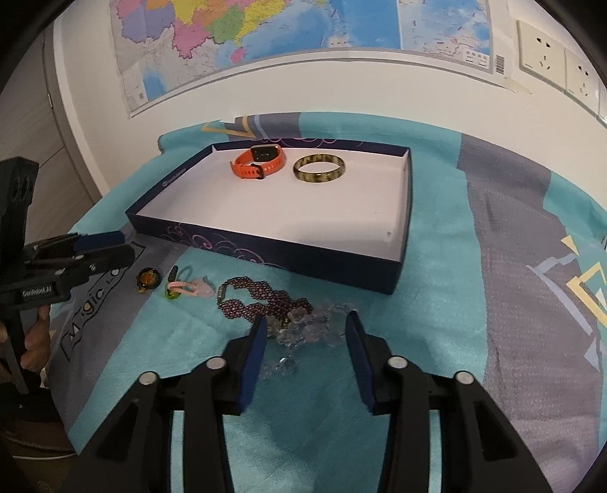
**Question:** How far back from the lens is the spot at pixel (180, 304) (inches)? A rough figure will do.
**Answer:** 6 in

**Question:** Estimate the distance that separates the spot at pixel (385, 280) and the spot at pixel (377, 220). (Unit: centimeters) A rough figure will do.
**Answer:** 8 cm

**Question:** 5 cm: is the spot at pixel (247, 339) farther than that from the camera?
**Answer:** Yes

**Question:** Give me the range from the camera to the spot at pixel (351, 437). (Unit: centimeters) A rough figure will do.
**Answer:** 9 cm

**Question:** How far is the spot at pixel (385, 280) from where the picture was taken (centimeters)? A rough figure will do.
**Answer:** 13 cm

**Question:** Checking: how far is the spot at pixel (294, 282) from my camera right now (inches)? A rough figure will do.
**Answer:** 6 in

